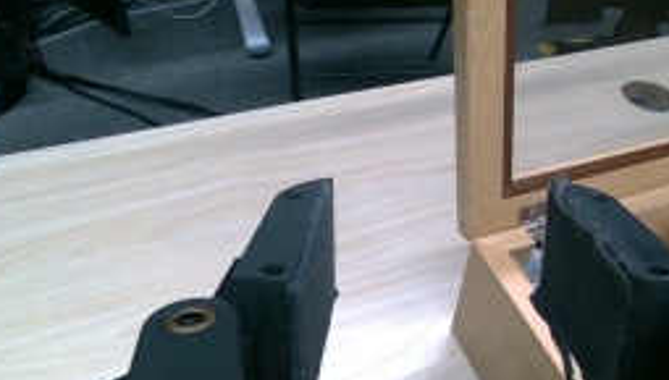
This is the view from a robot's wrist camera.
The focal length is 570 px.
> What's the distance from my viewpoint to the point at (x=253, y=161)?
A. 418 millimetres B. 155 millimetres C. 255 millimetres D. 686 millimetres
A
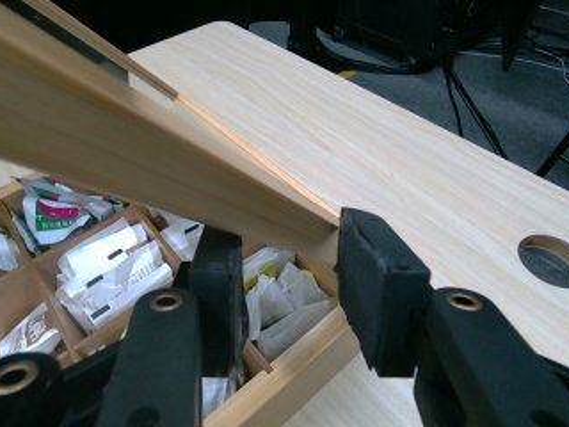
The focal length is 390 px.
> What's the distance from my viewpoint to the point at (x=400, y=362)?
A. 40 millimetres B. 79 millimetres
B
